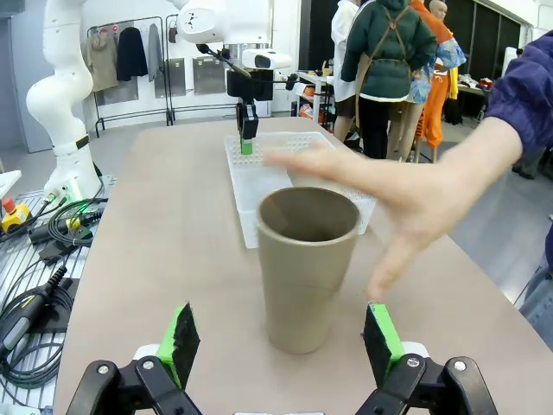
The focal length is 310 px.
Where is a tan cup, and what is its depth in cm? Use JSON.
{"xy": [315, 261], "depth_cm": 23.0}
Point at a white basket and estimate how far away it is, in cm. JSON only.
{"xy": [256, 181], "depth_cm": 64.4}
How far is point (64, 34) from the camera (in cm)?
56.2
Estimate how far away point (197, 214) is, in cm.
53.6
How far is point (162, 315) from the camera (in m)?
0.351
